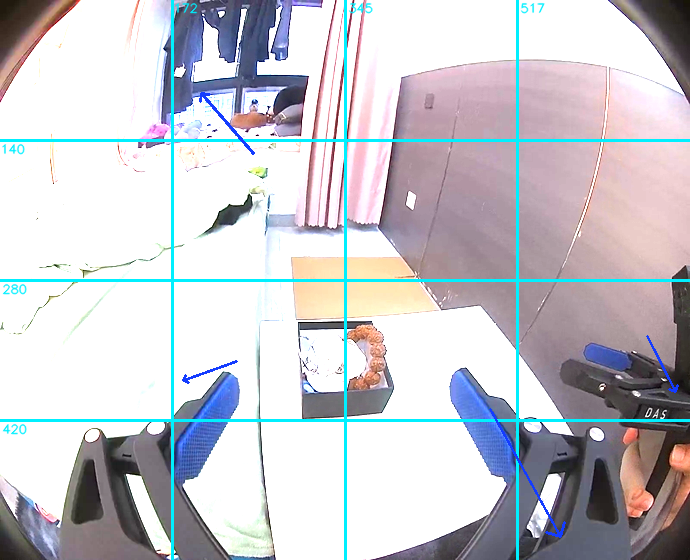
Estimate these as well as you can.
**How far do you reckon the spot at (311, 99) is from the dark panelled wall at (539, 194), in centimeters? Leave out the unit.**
134.4

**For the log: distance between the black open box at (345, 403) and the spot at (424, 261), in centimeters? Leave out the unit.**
122.1

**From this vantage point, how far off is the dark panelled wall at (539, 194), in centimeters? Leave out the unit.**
63.8

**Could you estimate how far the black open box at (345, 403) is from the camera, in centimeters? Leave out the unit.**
28.8

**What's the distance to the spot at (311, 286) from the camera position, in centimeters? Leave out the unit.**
130.9

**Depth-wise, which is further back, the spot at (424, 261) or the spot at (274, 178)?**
spot at (274, 178)

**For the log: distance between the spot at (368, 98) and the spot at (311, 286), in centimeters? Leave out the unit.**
123.9

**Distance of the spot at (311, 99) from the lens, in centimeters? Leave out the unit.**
126.4

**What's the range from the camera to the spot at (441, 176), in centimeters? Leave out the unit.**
116.2

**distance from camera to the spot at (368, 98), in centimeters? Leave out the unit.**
133.5

